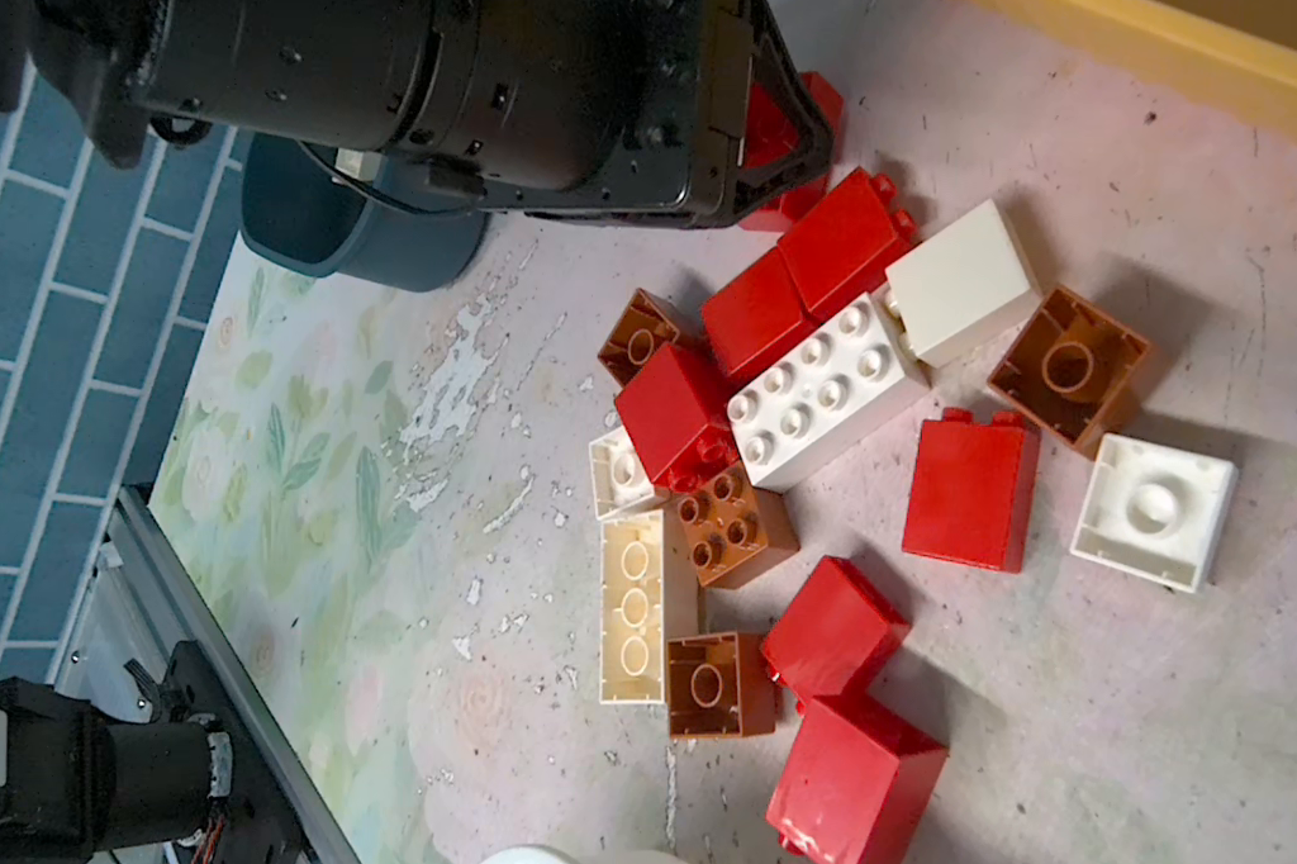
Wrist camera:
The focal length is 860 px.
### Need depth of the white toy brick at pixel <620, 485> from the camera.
~34.7 cm

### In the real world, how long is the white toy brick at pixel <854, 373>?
~6.5 cm

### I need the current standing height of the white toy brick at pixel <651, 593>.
~2.2 cm

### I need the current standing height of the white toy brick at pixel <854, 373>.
~2.2 cm

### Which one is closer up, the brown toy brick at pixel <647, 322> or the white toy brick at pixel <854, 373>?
The white toy brick

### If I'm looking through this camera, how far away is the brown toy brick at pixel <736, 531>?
~29.7 cm

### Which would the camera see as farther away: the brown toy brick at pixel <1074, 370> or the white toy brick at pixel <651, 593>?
The white toy brick

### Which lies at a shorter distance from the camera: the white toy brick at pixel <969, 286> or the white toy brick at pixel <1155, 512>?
The white toy brick at pixel <1155, 512>

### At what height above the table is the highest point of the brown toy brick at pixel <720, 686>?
~2.3 cm

